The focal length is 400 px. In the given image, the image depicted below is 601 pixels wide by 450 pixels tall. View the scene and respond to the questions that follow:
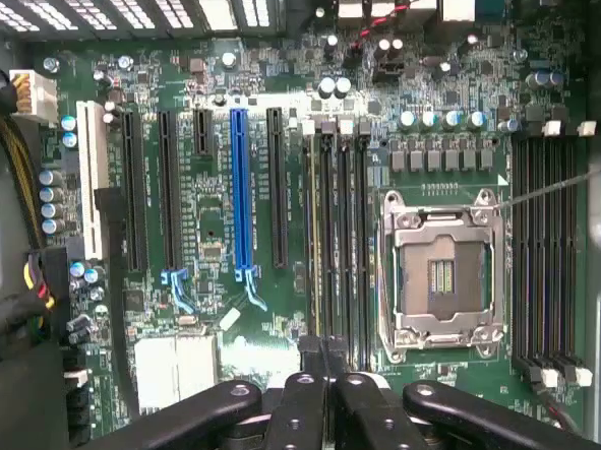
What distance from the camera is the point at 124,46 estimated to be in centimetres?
22.9

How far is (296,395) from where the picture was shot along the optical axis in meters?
0.098

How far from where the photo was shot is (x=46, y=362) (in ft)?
0.662

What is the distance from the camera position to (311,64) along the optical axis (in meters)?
0.232

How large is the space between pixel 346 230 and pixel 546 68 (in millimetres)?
155

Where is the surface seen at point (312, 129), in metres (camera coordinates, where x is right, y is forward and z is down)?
(0.007, 0.215, -0.051)

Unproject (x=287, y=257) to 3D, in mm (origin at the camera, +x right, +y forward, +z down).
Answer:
(-8, 234, 19)

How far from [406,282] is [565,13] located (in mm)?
186

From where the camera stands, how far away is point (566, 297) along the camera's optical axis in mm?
239

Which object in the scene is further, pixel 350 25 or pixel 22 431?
pixel 350 25

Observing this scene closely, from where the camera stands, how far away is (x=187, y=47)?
230 mm

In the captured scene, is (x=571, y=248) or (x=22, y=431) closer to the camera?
(x=22, y=431)

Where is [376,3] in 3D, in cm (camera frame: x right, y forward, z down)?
(4.1, 21.6, -12.1)

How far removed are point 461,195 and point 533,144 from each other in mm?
51

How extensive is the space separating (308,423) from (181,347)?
0.164 meters

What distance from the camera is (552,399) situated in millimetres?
224

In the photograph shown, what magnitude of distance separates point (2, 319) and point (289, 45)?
0.199 m

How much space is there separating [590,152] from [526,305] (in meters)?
0.100

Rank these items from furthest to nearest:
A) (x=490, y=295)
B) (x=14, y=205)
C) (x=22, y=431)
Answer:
(x=490, y=295)
(x=14, y=205)
(x=22, y=431)

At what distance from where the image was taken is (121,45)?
0.750ft

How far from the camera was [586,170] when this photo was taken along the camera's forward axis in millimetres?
240

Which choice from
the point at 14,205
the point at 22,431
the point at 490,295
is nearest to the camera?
the point at 22,431
